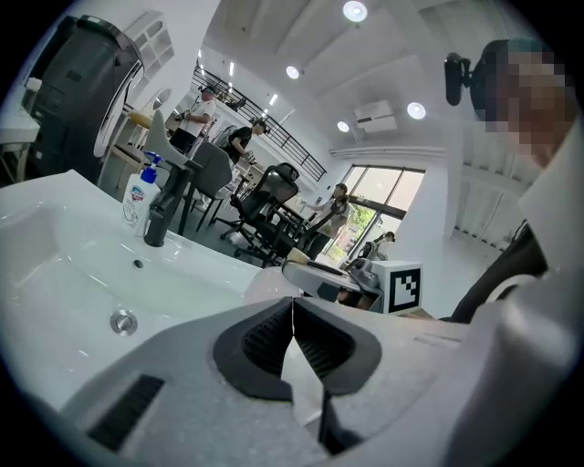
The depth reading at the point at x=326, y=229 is 203 centimetres.
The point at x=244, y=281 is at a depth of 36 centimetres.
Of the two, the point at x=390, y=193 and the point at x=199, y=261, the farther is the point at x=390, y=193.
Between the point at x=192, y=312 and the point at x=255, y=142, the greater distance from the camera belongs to the point at x=255, y=142.
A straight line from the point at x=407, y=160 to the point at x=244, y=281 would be 570 centimetres long.
